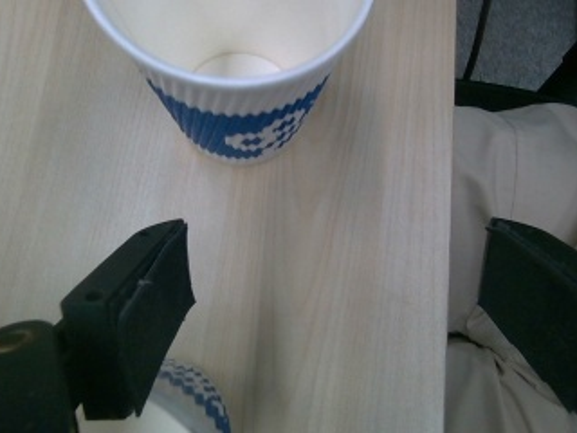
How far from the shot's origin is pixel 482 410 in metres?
0.259

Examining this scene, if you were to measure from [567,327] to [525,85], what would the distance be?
117.6 centimetres

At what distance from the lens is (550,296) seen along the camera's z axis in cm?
7.0

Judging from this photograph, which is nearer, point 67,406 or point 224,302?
point 67,406

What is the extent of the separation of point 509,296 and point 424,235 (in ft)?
0.349

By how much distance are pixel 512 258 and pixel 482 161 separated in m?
0.237

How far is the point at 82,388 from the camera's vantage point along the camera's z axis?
0.065m

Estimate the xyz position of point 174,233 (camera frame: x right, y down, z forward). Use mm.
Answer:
(-25, 4, 85)

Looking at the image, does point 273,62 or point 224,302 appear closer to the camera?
point 224,302

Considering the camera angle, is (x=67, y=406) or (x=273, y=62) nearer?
(x=67, y=406)

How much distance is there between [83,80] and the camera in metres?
0.185

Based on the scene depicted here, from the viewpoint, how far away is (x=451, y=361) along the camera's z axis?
11.00 inches

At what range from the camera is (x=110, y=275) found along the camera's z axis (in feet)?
0.221

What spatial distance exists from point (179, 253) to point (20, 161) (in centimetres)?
13.3

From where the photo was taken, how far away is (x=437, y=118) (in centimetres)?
20.2

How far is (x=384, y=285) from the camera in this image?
7.07 inches

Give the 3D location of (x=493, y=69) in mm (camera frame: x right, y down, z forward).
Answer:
(541, -389, 1016)

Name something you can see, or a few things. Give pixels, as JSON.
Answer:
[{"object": "cup", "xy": [231, 76]}]
